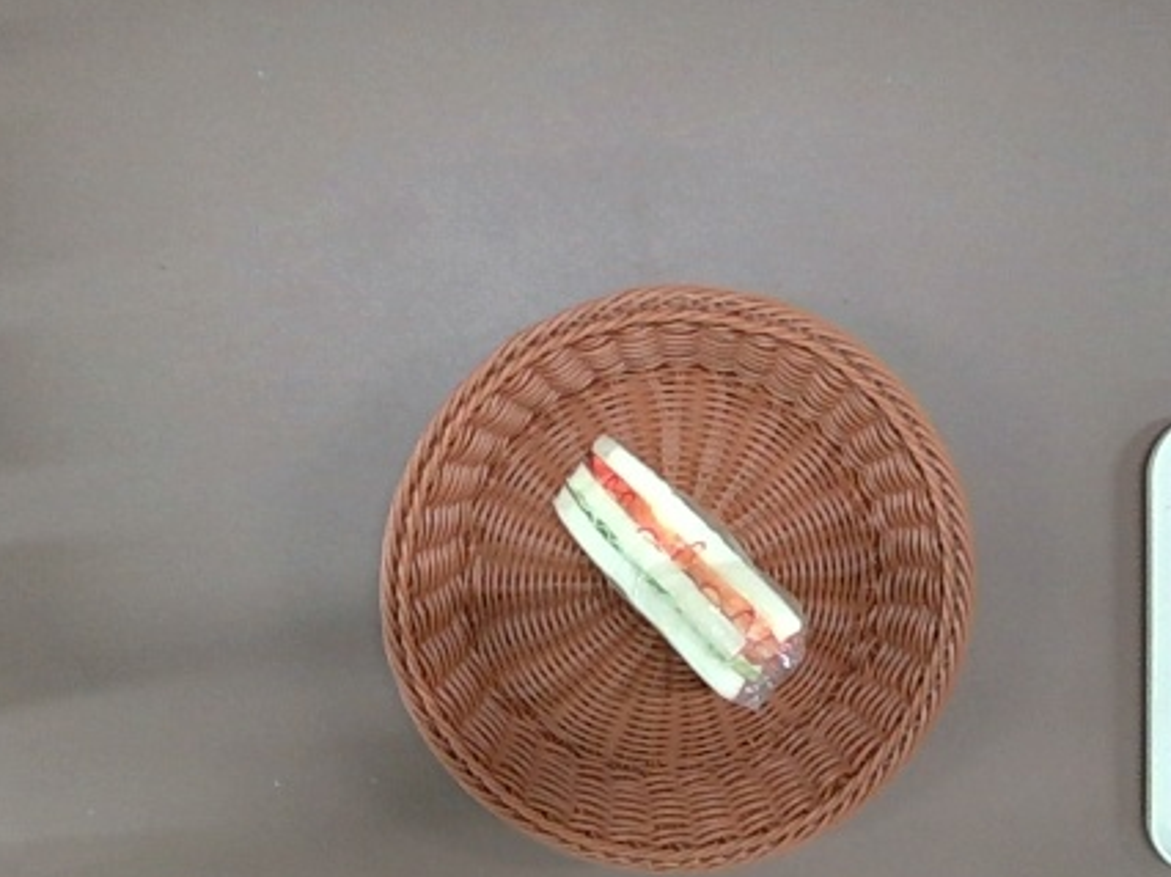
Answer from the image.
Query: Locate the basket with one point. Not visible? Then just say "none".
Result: x=520, y=694
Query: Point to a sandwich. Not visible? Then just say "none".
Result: x=677, y=570
